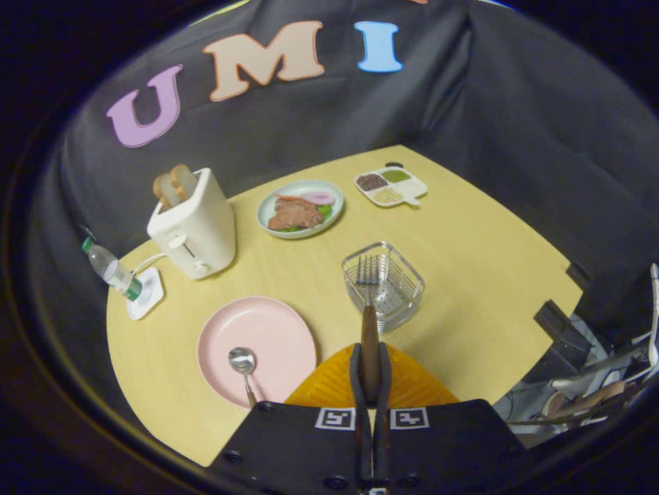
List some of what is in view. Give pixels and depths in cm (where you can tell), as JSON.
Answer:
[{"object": "white divided tray", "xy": [391, 185], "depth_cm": 56.6}, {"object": "clear plastic bottle", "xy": [110, 269]}, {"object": "metal spoon", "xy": [243, 370], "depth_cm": 28.4}, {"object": "cream toaster", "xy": [194, 223], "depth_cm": 33.9}, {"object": "metal fork", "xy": [368, 324]}, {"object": "pale yellow wooden bench", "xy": [479, 276], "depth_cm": 35.2}]

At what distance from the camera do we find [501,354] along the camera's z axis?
24.0cm

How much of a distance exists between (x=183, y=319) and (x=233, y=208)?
36.2cm

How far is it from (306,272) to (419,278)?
0.219m

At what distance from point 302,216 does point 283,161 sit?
387mm

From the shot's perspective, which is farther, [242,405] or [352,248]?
[352,248]

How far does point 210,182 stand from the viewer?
1.389 feet

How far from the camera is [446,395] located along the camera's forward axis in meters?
0.067

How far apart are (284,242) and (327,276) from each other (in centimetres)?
13.6

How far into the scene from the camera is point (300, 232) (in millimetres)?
451

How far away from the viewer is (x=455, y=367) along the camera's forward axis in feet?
0.815

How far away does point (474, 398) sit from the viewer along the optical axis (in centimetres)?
20.3

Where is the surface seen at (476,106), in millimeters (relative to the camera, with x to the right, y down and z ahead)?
(538, -667, 593)

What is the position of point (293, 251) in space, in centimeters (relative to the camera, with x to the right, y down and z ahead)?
(-7.3, 0.9, 45.9)

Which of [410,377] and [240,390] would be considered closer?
[410,377]

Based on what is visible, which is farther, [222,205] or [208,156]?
[208,156]

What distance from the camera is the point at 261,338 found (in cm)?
32.9

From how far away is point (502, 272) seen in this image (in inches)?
13.61
